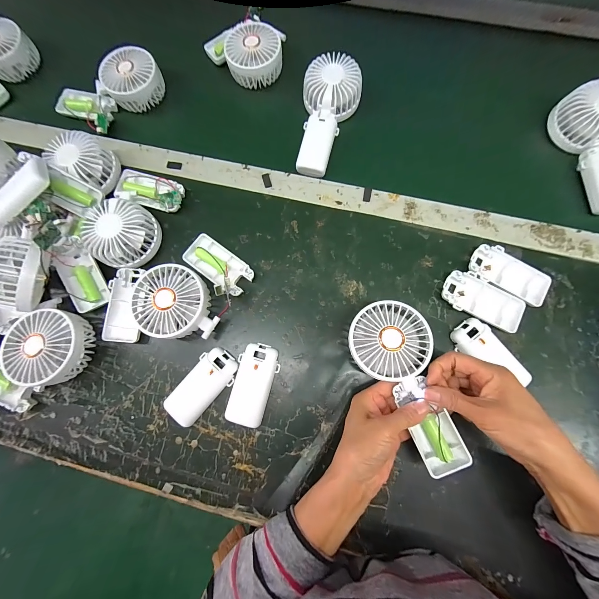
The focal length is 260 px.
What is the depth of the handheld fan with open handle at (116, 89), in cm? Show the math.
Edge pixels: (58, 114), (154, 58)
Real size ≈ 17.8 cm
Size in pixels = √((154 − 58)² + (114 − 58)²) = 111 px
Depth = focal length × real size / size in pixels = 260 × 17.8 / 111 = 41.7 cm
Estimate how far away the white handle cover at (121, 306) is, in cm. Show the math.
Edge pixels: (125, 268), (120, 343)
Real size ≈ 9.7 cm
Size in pixels = √((125 − 120)² + (343 − 268)²) = 75 px
Depth = focal length × real size / size in pixels = 260 × 9.7 / 75 = 33.6 cm
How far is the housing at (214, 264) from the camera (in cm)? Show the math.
Edge pixels: (189, 246), (243, 292)
Real size ≈ 9.3 cm
Size in pixels = √((243 − 189)² + (292 − 246)²) = 71 px
Depth = focal length × real size / size in pixels = 260 × 9.3 / 71 = 34.1 cm
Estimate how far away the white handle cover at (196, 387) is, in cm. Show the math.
Edge pixels: (231, 354), (171, 417)
Real size ≈ 10.5 cm
Size in pixels = √((231 − 171)² + (417 − 354)²) = 87 px
Depth = focal length × real size / size in pixels = 260 × 10.5 / 87 = 31.4 cm
